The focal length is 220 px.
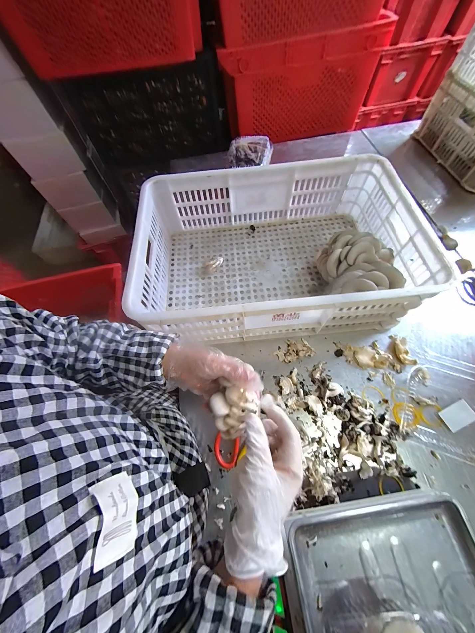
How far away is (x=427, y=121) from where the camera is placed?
31.34 inches

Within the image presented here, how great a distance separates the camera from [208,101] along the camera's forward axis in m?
0.869

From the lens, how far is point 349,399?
0.465 m

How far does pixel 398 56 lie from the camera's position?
1.365m

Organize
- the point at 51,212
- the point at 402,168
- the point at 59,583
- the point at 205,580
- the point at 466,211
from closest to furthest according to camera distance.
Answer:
the point at 59,583
the point at 205,580
the point at 466,211
the point at 402,168
the point at 51,212

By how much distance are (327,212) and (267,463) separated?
0.698 meters

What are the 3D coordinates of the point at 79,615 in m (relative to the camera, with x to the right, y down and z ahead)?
(-0.092, 0.175, 0.128)

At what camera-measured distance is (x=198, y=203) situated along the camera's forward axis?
61.6 centimetres

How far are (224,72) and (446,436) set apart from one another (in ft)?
4.048

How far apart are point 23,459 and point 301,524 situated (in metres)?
0.340

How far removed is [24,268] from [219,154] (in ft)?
5.841

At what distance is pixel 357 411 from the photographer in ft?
1.445

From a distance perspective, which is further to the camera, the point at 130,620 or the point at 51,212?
the point at 51,212

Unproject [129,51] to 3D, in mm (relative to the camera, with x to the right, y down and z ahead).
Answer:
(-366, -902, 742)

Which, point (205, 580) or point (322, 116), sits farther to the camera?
point (322, 116)

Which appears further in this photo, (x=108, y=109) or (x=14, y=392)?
(x=108, y=109)

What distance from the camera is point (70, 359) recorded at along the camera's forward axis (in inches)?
12.05

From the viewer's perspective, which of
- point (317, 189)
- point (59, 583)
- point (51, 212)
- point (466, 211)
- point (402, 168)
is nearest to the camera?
point (59, 583)

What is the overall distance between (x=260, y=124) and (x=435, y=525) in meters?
1.294

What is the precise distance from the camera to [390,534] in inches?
11.72

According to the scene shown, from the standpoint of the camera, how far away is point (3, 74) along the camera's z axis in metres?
0.882

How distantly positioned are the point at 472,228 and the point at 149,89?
1.225 meters

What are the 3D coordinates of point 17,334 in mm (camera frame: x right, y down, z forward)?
(-232, 20, 231)
